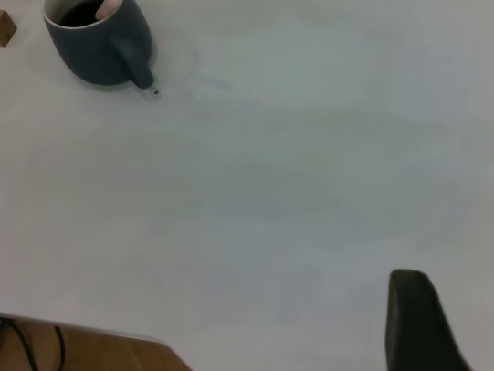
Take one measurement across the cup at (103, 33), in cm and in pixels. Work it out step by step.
Physical size ≈ 9.2 cm
Endpoints: (60, 55), (141, 15)
Size in the image = sqrt((141 - 60)^2 + (55 - 15)^2) = 90 px
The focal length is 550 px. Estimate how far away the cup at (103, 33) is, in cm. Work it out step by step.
Distance from the camera = focal length * physical size / size in the image = 550 * 9.2 / 90 = 56.2 cm
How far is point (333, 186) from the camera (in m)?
0.533
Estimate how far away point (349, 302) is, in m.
0.478
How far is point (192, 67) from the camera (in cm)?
61.3
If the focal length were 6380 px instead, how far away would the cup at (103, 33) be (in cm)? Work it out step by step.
Distance from the camera = focal length * physical size / size in the image = 6380 * 9.2 / 90 = 652.2 cm
